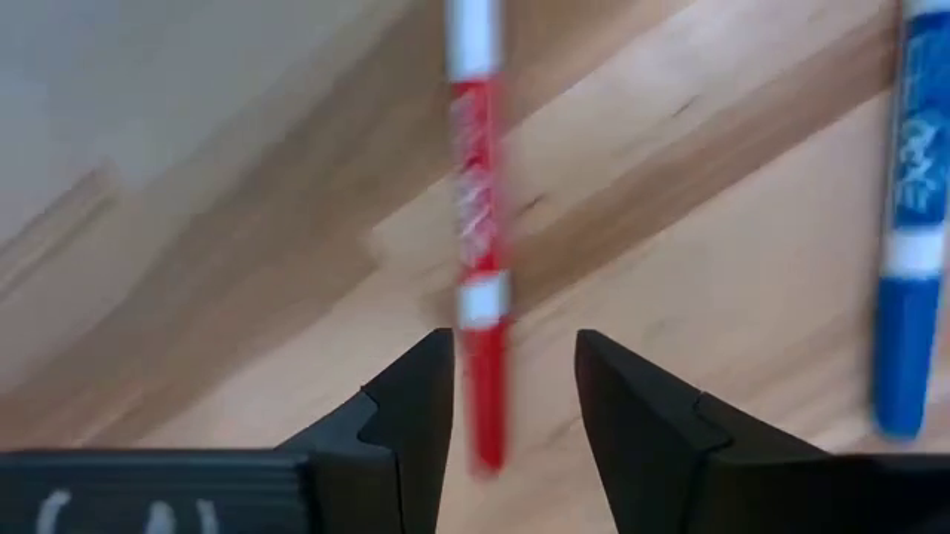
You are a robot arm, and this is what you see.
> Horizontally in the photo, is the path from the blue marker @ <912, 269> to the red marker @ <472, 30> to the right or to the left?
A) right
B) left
B
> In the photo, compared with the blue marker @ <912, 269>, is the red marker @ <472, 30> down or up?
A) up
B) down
A
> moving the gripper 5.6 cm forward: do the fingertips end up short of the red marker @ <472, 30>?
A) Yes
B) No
B
